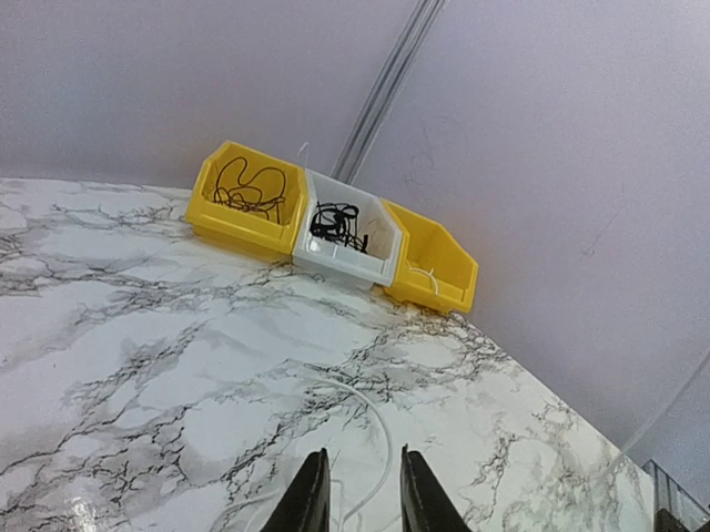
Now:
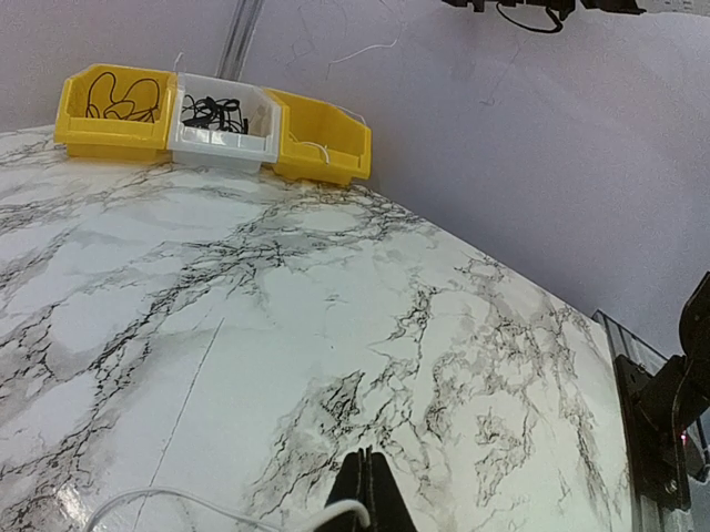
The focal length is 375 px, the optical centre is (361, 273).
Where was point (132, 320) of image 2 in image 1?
[260, 439]
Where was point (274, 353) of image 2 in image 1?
[380, 488]
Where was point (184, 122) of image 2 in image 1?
[311, 230]
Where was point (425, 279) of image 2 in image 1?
[506, 426]
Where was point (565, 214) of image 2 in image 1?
[639, 368]
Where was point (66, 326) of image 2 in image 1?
[198, 431]
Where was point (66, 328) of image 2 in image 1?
[198, 434]
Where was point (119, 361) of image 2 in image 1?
[248, 477]
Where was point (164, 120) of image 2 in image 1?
[294, 225]
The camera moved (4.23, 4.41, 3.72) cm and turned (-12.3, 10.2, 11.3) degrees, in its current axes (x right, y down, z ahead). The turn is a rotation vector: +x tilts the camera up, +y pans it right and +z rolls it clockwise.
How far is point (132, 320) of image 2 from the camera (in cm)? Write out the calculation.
Match in image 1: (260, 439)
Lens distortion: too large to triangulate
Depth ≈ 17.7 cm
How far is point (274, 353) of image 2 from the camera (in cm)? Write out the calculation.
Match in image 1: (380, 488)
Lens distortion: too large to triangulate
Depth ≈ 20.1 cm
